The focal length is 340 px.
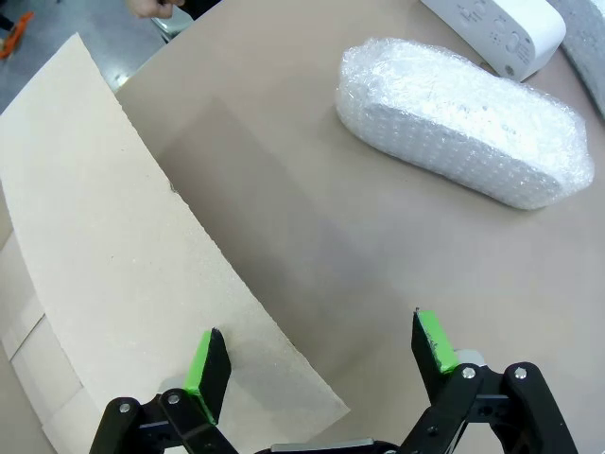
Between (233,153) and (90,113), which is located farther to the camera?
(233,153)

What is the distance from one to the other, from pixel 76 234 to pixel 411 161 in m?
0.22

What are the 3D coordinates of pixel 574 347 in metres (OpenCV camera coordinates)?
(0.221, 0.095, 0.202)

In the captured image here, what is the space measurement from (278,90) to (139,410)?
0.26m

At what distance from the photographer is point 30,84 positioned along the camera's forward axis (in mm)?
195

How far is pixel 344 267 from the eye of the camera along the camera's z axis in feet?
0.81

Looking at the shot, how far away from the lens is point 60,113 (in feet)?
0.58

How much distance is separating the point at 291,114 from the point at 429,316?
0.20m

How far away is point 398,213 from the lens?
9.57 inches

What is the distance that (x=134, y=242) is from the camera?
153mm

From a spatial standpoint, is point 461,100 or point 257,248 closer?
point 461,100

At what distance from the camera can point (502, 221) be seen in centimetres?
22.7

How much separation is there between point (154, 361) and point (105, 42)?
6.985ft

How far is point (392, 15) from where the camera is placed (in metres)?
0.26

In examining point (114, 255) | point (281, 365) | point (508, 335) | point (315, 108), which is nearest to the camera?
point (281, 365)

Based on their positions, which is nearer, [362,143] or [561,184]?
[561,184]

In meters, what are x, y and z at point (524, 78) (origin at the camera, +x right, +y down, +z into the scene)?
(0.182, -0.125, 0.217)

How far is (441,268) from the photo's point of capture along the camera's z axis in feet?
0.76

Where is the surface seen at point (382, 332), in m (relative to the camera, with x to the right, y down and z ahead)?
(0.059, 0.074, 0.236)

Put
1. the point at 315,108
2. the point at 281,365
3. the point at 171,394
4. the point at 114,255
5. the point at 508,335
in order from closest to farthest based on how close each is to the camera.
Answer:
the point at 171,394 → the point at 281,365 → the point at 114,255 → the point at 508,335 → the point at 315,108

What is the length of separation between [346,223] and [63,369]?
32.3 cm

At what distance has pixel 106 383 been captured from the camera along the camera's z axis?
0.494ft

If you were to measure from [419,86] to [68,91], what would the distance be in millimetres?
223
